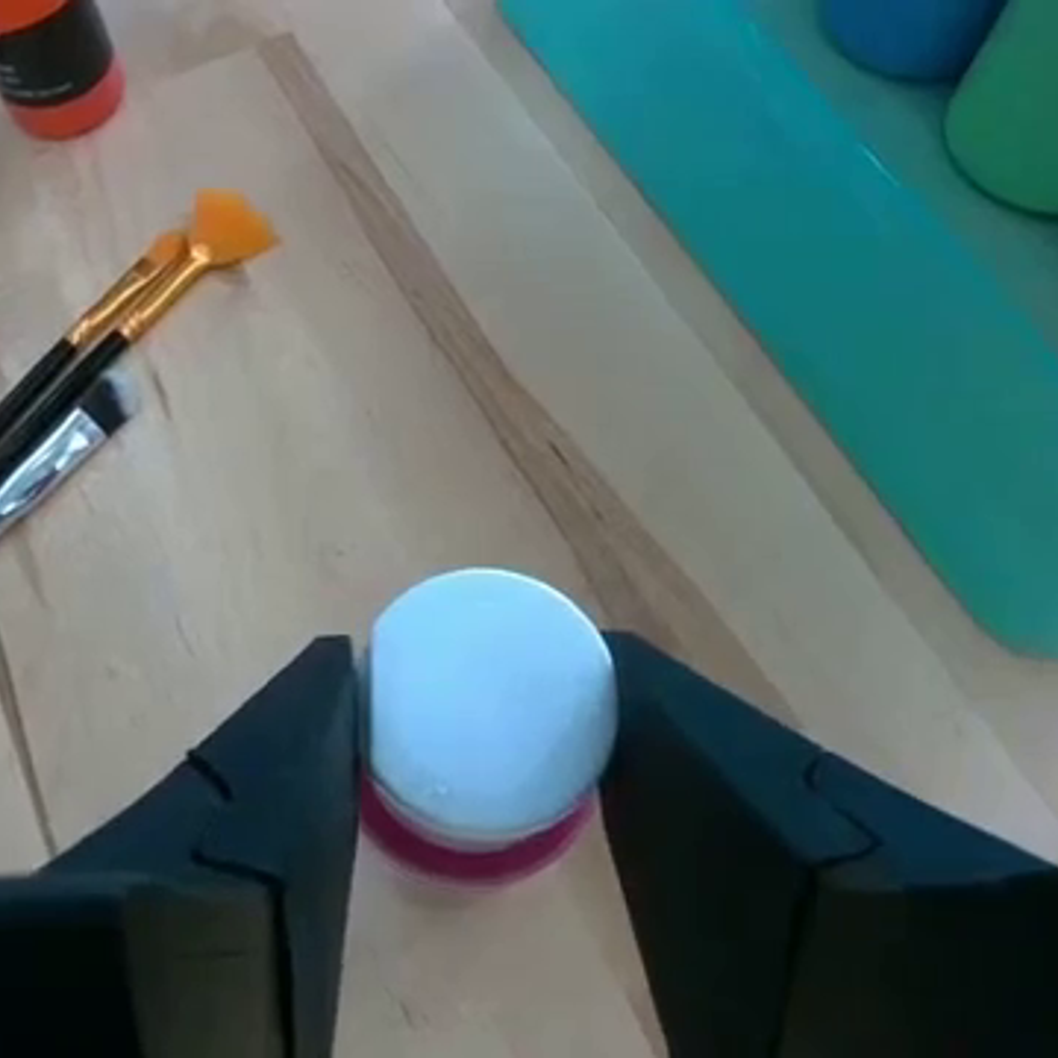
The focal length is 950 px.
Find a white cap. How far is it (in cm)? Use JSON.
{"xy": [407, 721], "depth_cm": 9.1}
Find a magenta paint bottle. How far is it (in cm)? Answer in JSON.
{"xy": [486, 771], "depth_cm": 9.0}
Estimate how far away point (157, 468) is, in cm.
21.5
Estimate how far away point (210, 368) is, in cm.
22.5
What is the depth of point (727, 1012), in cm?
7.3
